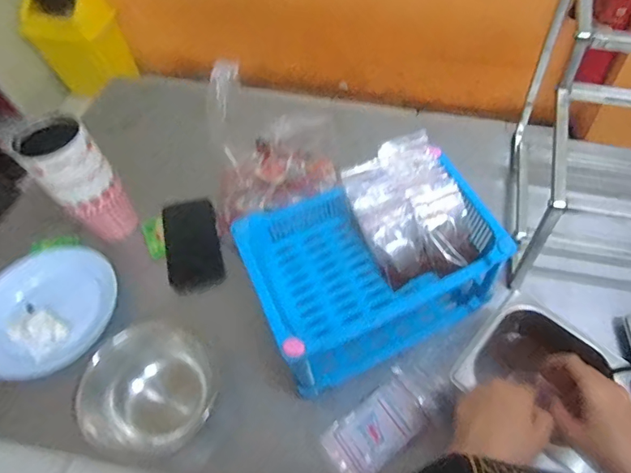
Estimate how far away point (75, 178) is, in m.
0.678
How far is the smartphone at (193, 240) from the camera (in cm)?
76.6
